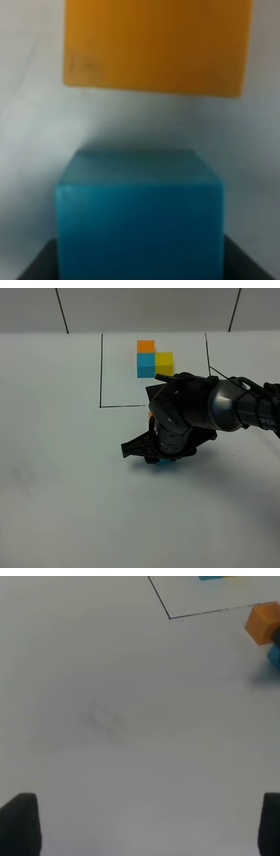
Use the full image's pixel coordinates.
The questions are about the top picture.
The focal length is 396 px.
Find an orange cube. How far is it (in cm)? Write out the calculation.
Location: (158, 46)
Edge pixels: (64, 45), (246, 48)
Apparent span = sqrt((246 - 64)^2 + (48 - 45)^2) = 182 px
True span: about 4.5 cm
Distance from the camera = focal length * true span / apparent span = 396 * 4.5 / 182 = 9.8 cm
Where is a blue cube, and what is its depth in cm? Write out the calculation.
Location: (139, 222)
Edge pixels: (57, 231), (223, 231)
Apparent span = 223 - 57 = 166 px
True span: about 4.0 cm
Distance from the camera = focal length * true span / apparent span = 396 * 4.0 / 166 = 9.5 cm
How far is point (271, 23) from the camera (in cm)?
11.4
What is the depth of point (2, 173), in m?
0.124
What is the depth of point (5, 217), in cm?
12.6
